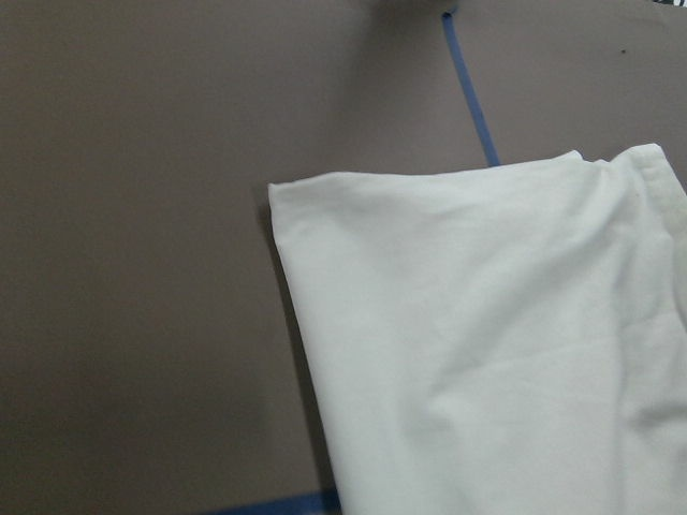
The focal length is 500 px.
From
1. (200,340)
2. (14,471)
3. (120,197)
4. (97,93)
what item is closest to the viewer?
(14,471)

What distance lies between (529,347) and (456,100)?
190mm

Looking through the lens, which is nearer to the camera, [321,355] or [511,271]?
[321,355]

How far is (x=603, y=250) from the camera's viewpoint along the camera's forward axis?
351mm

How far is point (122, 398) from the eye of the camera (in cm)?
22.8

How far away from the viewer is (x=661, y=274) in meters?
0.359

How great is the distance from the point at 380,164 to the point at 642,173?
218 mm

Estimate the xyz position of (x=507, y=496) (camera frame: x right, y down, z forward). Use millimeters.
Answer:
(82, 118, 250)

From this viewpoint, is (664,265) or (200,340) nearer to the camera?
(200,340)

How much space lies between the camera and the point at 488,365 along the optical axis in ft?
0.944

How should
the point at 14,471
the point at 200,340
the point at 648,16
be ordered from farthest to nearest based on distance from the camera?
1. the point at 648,16
2. the point at 200,340
3. the point at 14,471

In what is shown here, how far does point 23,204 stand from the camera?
25.4 centimetres

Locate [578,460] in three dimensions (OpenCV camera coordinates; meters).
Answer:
(0.126, 0.108, 0.268)

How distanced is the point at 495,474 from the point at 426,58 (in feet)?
0.973

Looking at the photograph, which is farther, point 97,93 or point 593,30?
point 593,30

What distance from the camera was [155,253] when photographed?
26.1 cm

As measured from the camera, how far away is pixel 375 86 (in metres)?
0.358

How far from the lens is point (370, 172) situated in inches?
12.82

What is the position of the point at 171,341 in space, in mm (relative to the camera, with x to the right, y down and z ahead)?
(-84, 40, 244)

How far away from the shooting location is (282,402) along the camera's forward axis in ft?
0.809

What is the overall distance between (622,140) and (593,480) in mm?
278

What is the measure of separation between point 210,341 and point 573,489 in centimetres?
20.3

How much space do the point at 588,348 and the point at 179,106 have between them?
294mm
